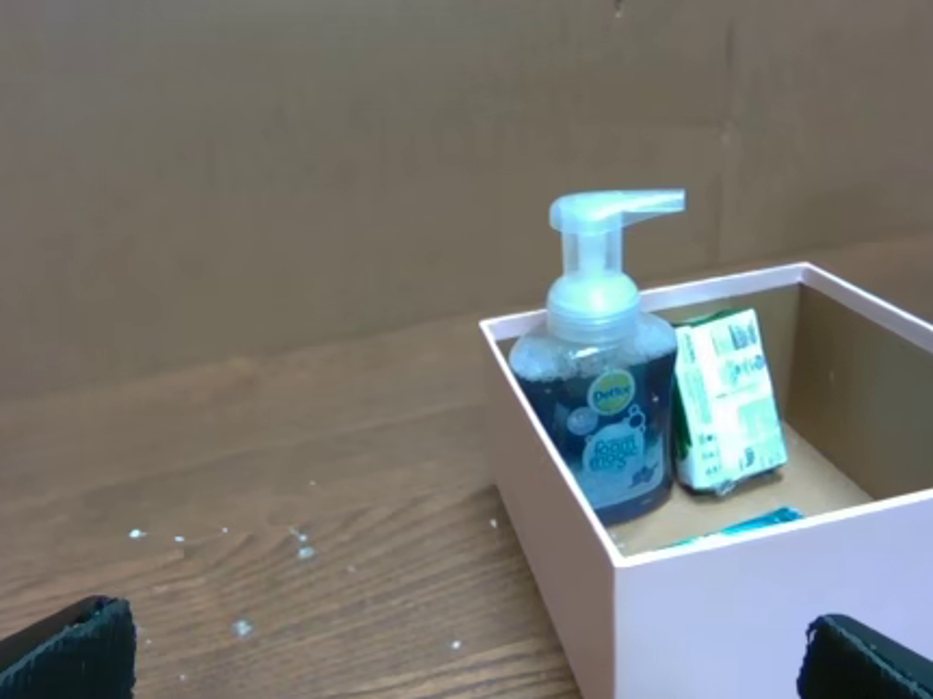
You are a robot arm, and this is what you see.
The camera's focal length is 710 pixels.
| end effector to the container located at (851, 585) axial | 10 centimetres |
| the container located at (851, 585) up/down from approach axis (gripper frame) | down 8 centimetres |
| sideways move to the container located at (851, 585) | right 12 centimetres |
